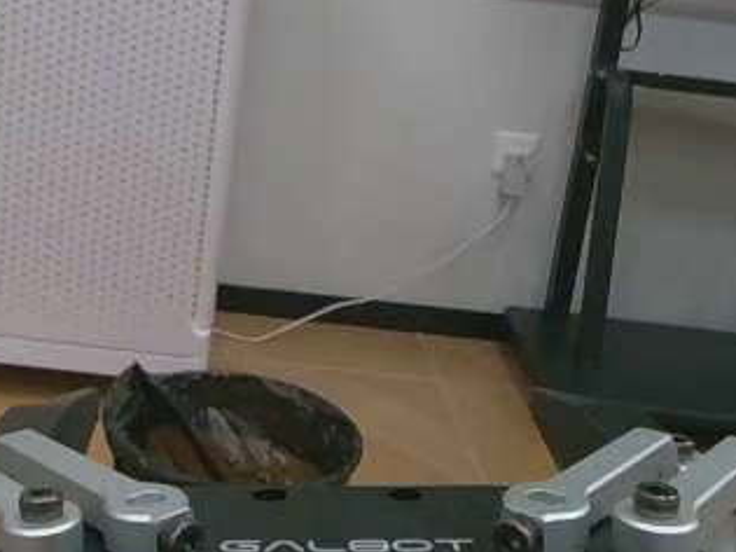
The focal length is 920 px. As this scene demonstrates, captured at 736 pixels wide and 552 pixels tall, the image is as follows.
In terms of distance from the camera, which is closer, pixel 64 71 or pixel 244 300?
pixel 64 71

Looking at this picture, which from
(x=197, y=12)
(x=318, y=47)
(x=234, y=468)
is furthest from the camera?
(x=318, y=47)

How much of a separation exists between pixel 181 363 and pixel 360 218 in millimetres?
604

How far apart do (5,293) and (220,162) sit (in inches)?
15.07

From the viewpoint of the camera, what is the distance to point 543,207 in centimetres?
190.4

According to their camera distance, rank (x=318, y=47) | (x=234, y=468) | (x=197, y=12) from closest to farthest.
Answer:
(x=234, y=468) → (x=197, y=12) → (x=318, y=47)

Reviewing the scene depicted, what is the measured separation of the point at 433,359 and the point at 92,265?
74.4cm

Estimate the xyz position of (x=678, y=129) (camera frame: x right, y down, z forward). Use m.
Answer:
(0.613, -0.294, 1.882)

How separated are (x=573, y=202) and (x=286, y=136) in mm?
564

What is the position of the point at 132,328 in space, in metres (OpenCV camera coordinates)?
(-0.357, 0.079, 1.375)

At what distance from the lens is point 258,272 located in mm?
1890

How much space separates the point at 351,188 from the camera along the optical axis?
1.854m

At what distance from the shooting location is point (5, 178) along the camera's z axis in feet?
4.222

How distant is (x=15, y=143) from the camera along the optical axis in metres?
1.273

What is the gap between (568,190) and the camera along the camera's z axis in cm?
178.8

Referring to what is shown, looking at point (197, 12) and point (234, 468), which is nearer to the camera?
point (234, 468)

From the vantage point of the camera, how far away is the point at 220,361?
1642 mm

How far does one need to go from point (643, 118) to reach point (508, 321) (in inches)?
19.06

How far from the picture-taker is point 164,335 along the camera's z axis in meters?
1.383

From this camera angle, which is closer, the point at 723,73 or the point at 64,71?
the point at 64,71

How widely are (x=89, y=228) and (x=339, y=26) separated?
69.4cm

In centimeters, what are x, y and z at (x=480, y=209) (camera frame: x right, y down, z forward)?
(22.2, -13.7, 189.3)

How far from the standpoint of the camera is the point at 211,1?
124.2 cm
